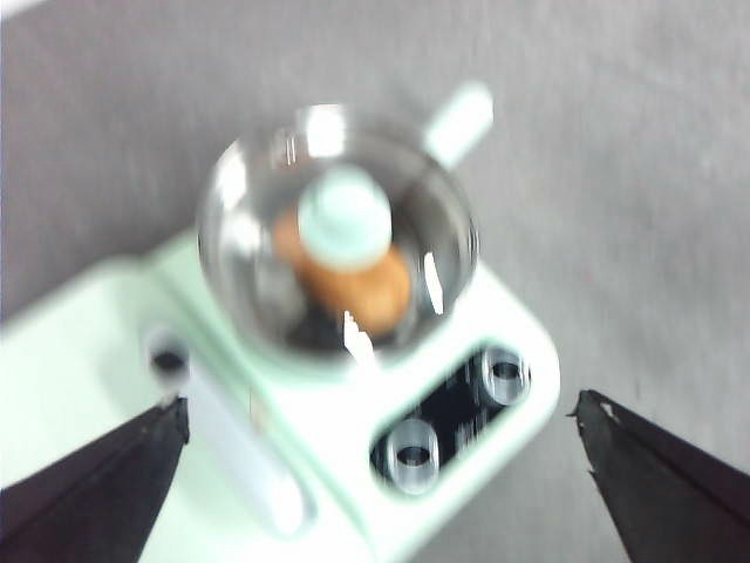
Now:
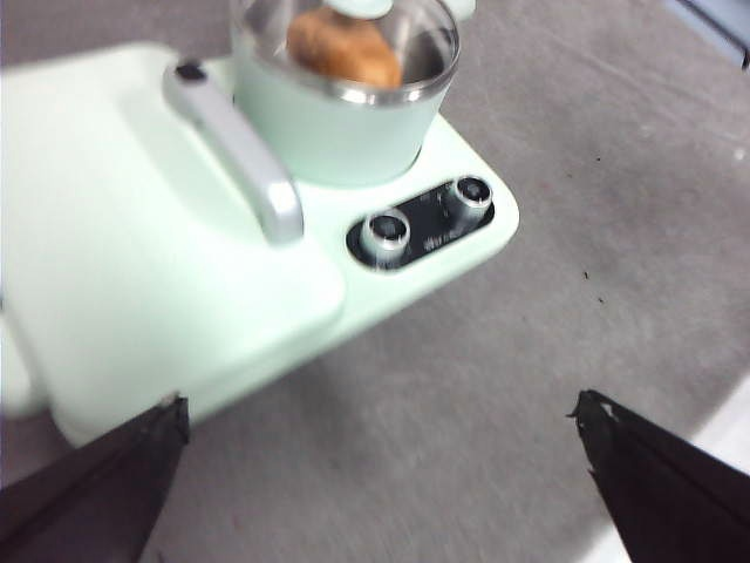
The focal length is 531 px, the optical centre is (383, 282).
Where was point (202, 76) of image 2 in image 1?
[182, 364]
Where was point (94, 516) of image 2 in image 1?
on the gripper
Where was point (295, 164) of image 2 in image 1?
[305, 382]
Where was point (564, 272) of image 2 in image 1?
[612, 395]
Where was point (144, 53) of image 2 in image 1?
[116, 285]
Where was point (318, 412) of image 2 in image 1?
out of view
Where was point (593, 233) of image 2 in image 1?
[644, 333]
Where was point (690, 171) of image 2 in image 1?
out of view
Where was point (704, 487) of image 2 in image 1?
on the gripper
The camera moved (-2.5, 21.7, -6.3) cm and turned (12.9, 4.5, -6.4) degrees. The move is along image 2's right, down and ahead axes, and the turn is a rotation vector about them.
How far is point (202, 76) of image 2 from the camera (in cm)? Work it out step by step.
Same point in image 1: (182, 364)
Lens distortion: small
With the camera's turn undone = (182, 364) rotated by (-12.9, -4.5, 6.4) degrees = (103, 470)
Shift in y = 470 - 76 = 394 px
Pixels from centre = 470 - 282 = 188 px
Depth = (focal length · move down - pixels from centre · move ahead) / shift = (531 · 21.7 - 188 · (-6.3)) / 394 = (11522.7 - (-1184.4)) / 394 = 12707.1 / 394 = 32.3 cm
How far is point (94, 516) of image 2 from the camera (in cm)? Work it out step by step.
Same point in image 1: it moves with the camera, so can't triangulate
Depth by eye ≈ 9.0 cm
